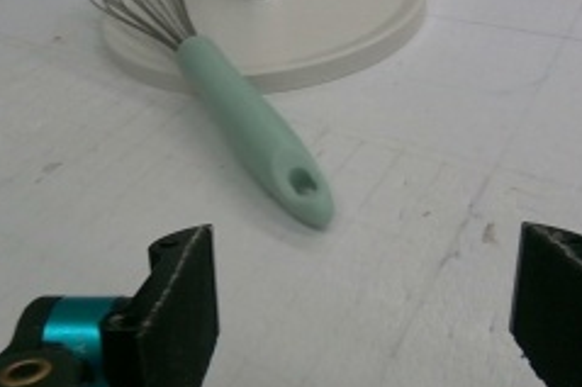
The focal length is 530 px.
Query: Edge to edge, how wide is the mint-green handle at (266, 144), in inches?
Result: 0.9 inches
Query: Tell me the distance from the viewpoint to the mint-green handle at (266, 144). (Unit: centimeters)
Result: 21.6 centimeters
